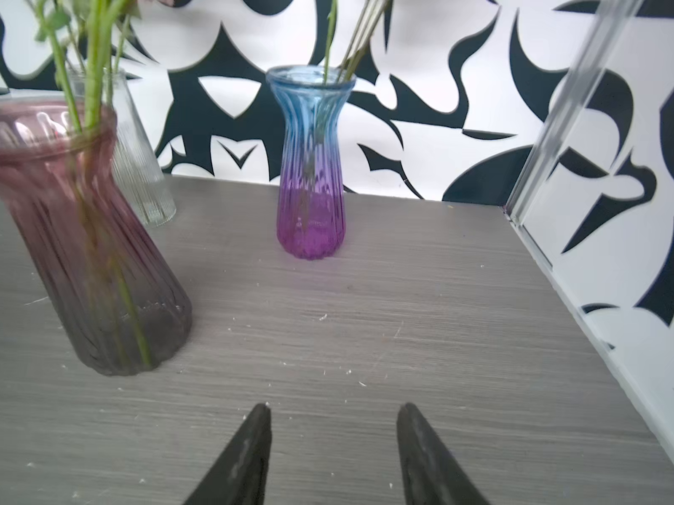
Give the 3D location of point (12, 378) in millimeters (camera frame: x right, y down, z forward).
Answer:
(-307, 112, 265)

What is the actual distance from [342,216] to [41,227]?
30.2 centimetres

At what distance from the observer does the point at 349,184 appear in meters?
0.624

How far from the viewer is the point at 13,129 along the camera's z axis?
19.3cm

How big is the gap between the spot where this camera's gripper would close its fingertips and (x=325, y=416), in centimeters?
19.1

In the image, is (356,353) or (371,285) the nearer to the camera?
(356,353)

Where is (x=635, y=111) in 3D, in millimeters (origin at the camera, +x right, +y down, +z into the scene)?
(418, -185, 400)

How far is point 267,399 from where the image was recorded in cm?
26.9

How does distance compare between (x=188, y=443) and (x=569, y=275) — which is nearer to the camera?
(x=188, y=443)

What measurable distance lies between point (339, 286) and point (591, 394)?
0.972 feet

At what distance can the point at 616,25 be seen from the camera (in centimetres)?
42.8

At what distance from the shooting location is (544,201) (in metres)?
0.557

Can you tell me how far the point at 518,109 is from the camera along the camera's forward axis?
0.518 metres

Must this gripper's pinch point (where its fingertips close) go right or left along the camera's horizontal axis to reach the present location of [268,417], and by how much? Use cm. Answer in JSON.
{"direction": "left", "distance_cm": 2.0}

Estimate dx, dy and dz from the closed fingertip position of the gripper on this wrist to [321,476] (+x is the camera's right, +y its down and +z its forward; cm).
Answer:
(-1.1, 11.9, 13.3)

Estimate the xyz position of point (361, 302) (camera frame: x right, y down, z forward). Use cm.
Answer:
(3.1, 6.1, 36.6)

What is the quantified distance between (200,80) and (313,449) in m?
0.592

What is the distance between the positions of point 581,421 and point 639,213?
281 mm

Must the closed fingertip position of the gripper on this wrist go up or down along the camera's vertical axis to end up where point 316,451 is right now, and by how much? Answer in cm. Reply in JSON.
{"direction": "down", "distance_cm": 10.8}

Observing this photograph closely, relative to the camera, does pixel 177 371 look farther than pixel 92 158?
Yes

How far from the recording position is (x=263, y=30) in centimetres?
48.1

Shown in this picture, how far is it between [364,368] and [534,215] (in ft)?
1.662

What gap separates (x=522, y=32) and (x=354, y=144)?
0.316m

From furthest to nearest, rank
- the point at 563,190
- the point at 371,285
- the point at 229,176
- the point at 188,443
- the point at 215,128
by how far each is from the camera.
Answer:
the point at 229,176 > the point at 215,128 > the point at 563,190 > the point at 371,285 > the point at 188,443

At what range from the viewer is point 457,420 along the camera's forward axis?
0.267m

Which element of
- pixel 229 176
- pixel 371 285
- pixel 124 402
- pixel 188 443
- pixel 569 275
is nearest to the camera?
pixel 188 443

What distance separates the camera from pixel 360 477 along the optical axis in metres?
0.228
